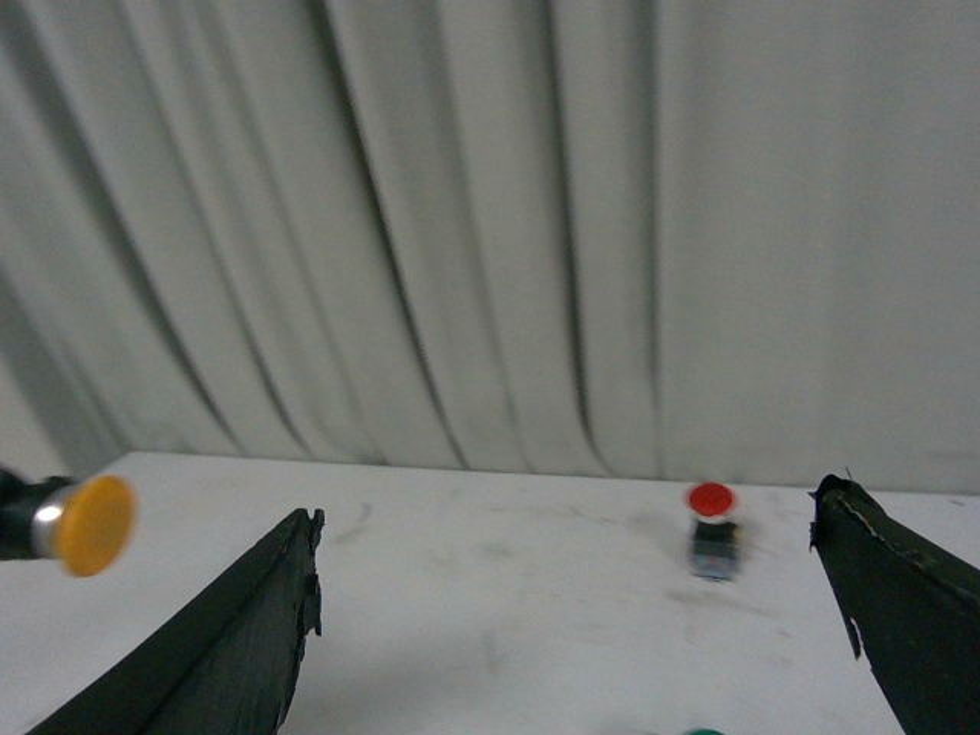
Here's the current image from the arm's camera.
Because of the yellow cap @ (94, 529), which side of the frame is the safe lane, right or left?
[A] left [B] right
B
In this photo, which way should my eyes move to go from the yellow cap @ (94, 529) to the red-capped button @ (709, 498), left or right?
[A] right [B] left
A
